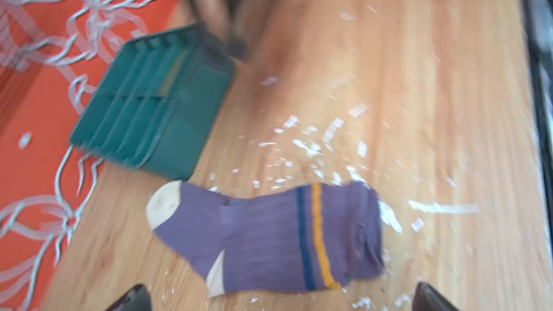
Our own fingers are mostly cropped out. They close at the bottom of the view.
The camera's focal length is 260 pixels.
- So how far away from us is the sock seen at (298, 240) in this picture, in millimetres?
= 268
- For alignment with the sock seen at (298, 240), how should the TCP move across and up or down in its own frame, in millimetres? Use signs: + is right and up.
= (22, -112)
